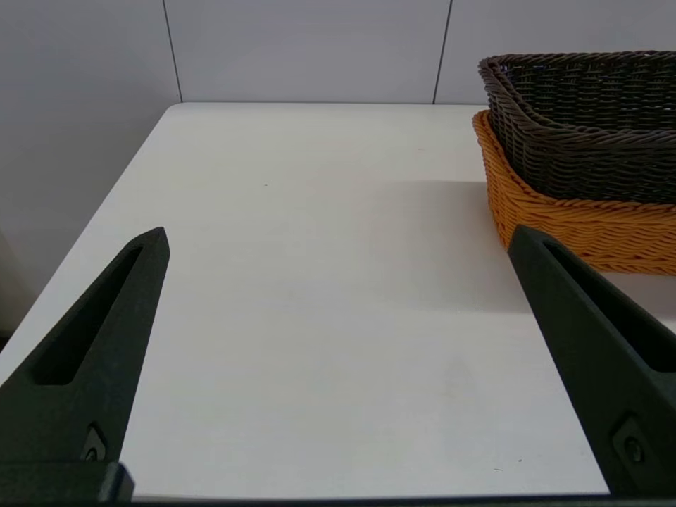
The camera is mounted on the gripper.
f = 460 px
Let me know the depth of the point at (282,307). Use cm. 38.3 cm
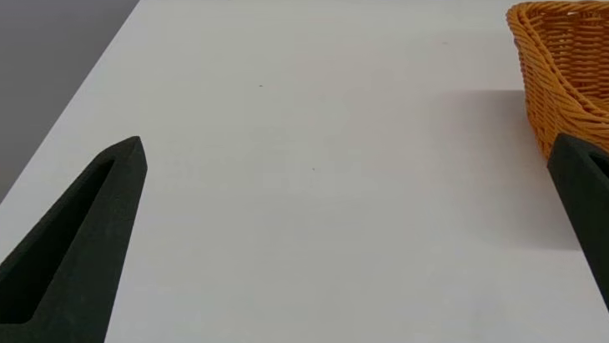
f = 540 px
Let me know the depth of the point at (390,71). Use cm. 55.6 cm
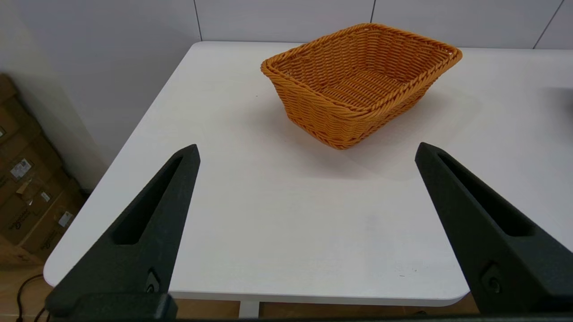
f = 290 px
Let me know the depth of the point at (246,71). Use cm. 58.8 cm
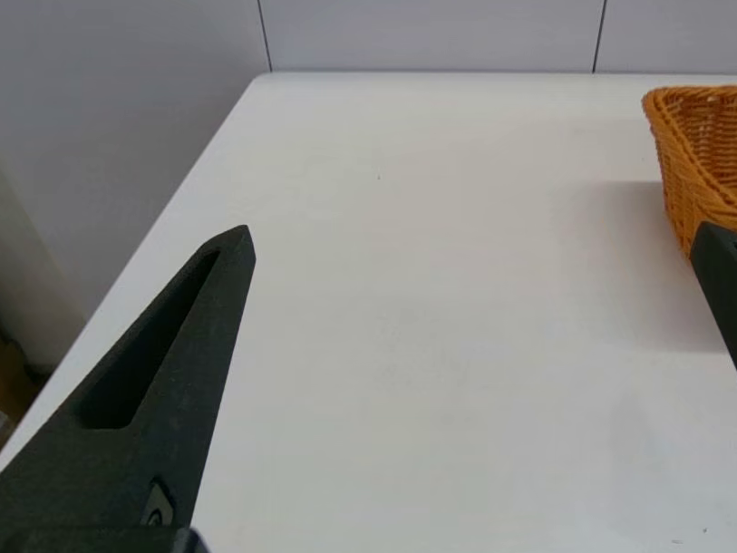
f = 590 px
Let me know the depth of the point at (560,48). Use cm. 68.2 cm
